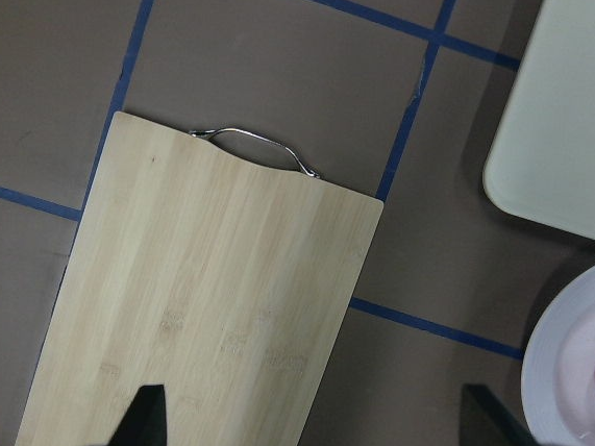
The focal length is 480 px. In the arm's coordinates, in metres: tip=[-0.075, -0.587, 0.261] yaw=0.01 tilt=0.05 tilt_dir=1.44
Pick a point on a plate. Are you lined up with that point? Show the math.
Plate: pixel (562, 399)
Going straight down, the gripper lands at: (286, 271)
Offset right in the image ≈ 0.238 m
Offset up in the image ≈ -0.117 m
Image right, in the arm's axes = (cos(yaw), sin(yaw)) = (cos(0.01), sin(0.01)) = (1.000, 0.010)
Image up, in the arm's axes = (-sin(yaw), cos(yaw)) = (-0.010, 1.000)
Move = offset right × image right + offset up × image up = 0.238 × (1.000, 0.010) + (-0.117) × (-0.010, 1.000) = (0.239, -0.115) m
New position = tip + move = (-0.075, -0.587) + (0.239, -0.115) = (0.164, -0.702) m
Length of the move = √(0.239² + (-0.115)²) = 0.265 m
Lined up (within 0.02 m)? 0.265 ≥ 0.02, so no
